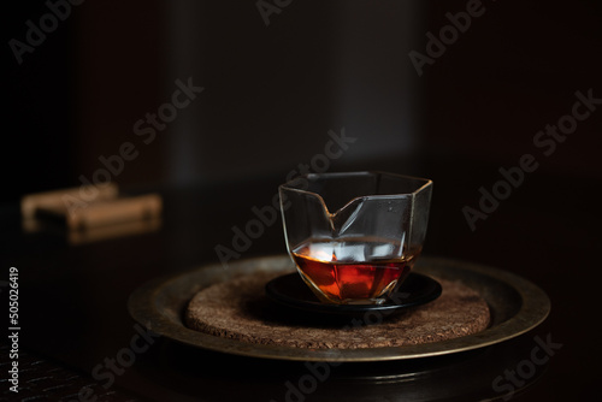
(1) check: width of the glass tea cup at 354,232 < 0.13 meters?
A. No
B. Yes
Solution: B
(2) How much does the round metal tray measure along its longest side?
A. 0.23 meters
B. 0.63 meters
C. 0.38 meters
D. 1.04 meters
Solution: A
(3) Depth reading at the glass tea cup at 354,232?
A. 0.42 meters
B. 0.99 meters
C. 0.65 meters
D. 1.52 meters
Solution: C
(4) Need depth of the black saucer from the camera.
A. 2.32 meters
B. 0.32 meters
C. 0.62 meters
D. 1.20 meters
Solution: C
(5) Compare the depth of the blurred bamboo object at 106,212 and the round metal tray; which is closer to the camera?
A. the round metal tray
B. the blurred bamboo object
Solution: A
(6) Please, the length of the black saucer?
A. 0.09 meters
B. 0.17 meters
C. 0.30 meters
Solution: A
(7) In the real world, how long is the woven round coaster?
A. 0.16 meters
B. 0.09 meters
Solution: A
